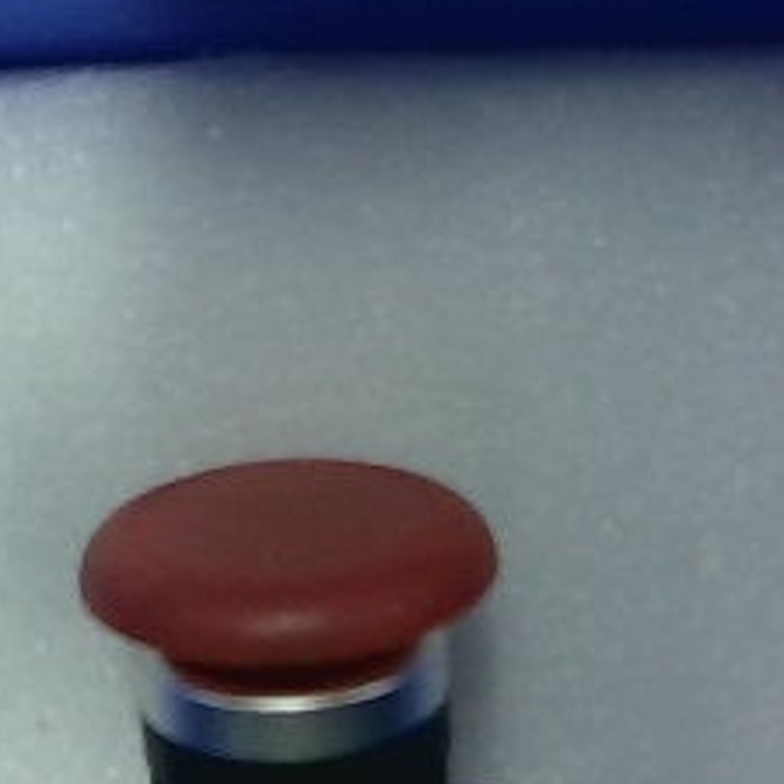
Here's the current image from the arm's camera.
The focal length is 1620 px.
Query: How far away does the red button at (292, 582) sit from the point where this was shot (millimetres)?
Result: 140 mm
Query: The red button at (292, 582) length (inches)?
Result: 1.5 in
